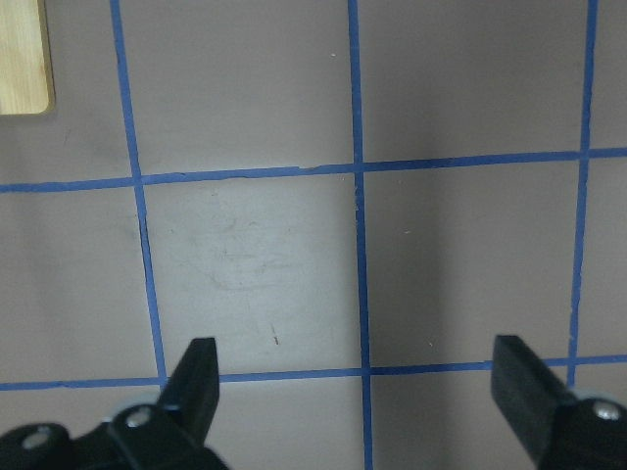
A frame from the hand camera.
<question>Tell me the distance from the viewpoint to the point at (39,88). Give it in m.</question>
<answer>0.455m</answer>
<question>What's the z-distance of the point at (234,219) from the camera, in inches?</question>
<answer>19.4in</answer>
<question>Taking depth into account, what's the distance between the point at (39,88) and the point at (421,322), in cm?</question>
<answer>46.9cm</answer>
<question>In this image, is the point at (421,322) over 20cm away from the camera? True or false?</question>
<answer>true</answer>
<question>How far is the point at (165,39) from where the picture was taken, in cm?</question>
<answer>46.1cm</answer>
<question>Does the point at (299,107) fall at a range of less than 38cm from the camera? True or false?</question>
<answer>false</answer>
